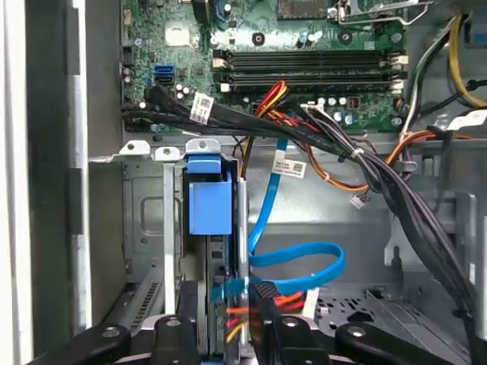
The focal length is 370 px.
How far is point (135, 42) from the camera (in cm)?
32.2
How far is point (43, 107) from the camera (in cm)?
16.9
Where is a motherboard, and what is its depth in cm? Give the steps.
Location: (232, 14)
Opposite edges: (123, 31), (403, 31)
Size in pixels = 403 − 123 = 280 px
Physical size ≈ 24.2 cm
Distance from the camera = focal length × physical size ÷ size in pixels = 370 × 24.2 ÷ 280 = 32.0 cm
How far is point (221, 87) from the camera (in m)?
0.32
